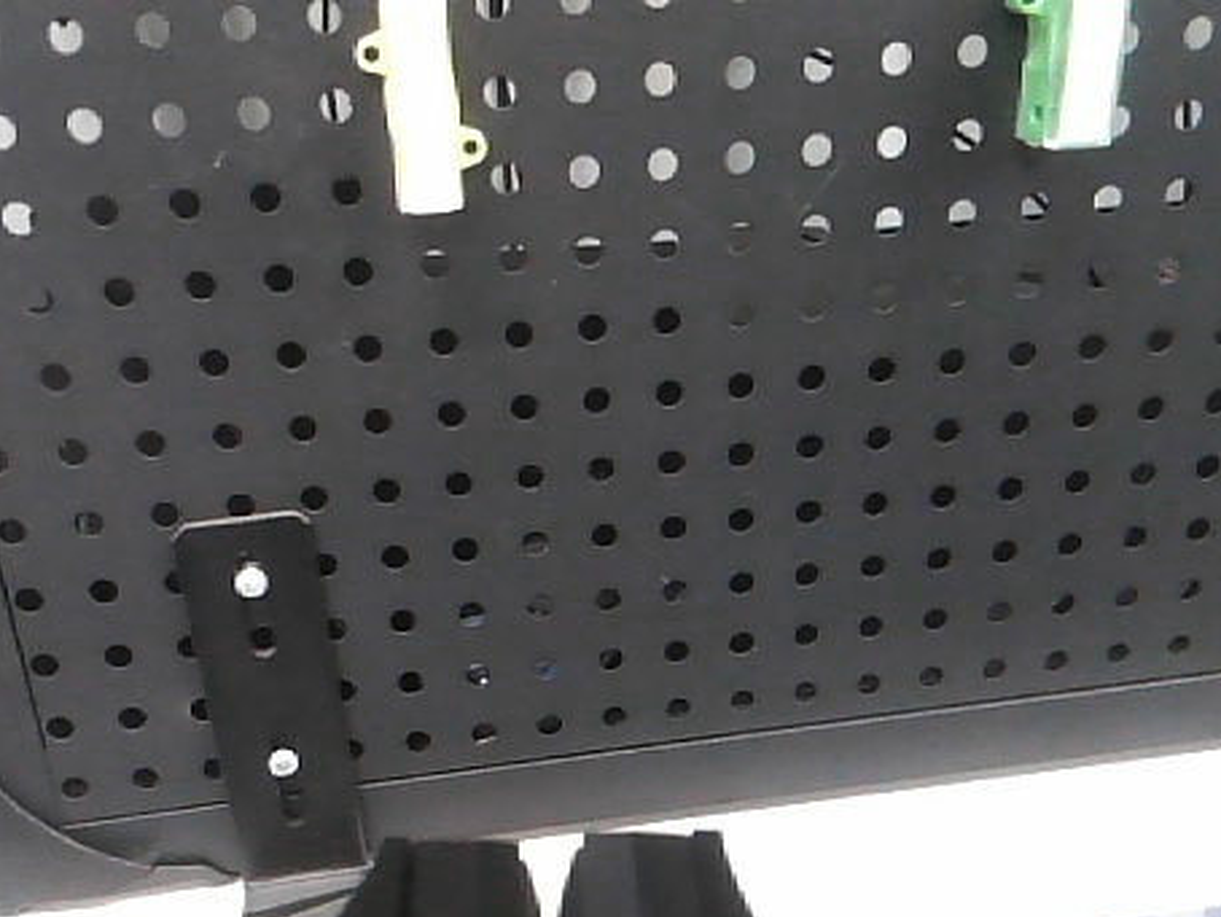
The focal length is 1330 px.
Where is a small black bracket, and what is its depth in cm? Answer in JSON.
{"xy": [246, 571], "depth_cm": 29.2}
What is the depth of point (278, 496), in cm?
28.9
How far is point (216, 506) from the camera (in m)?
0.289
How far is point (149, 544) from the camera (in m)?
0.290
